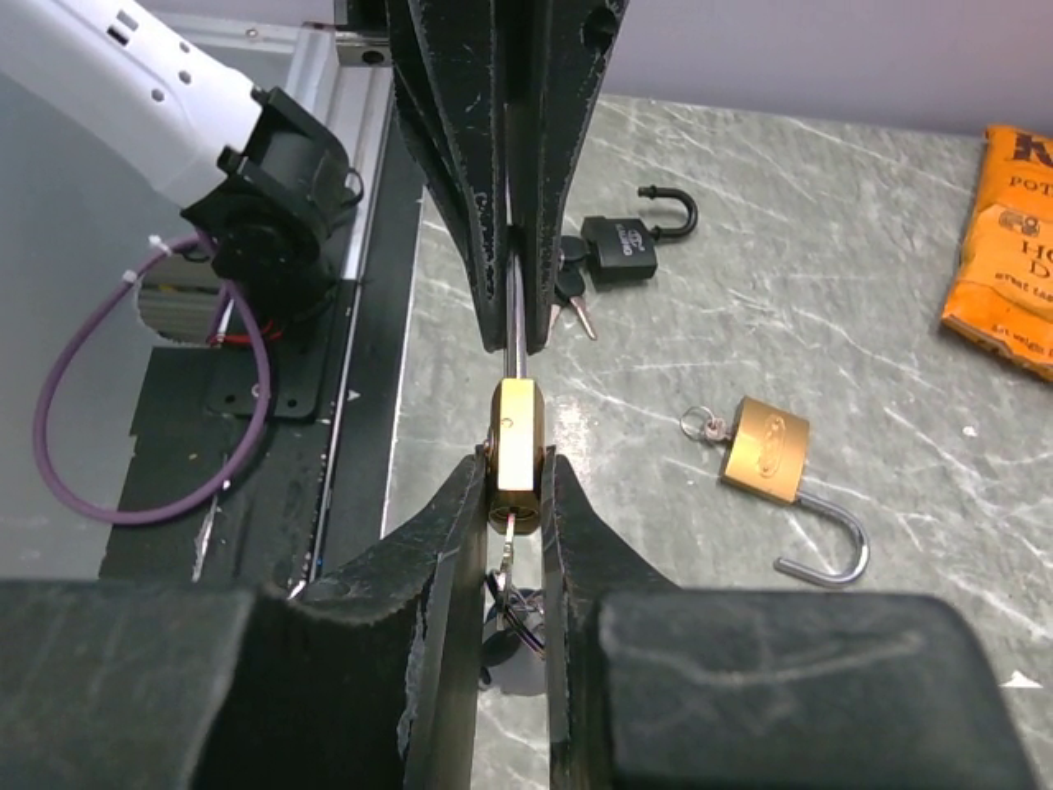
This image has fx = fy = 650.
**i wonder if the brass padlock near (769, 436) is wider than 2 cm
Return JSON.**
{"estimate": true}

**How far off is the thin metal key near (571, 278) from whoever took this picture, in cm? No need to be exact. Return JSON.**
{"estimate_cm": 50}

